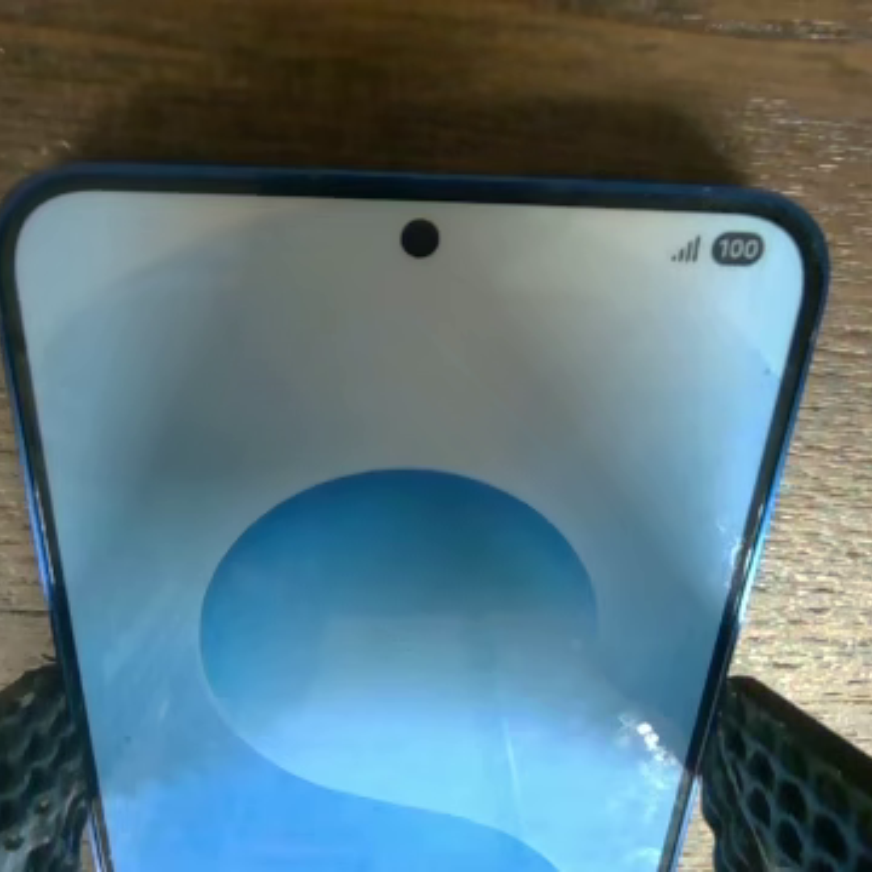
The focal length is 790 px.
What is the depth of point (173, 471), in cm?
7.8
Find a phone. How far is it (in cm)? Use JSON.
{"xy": [408, 396], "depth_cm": 7.6}
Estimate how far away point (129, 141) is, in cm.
7.4
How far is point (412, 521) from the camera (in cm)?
8.1
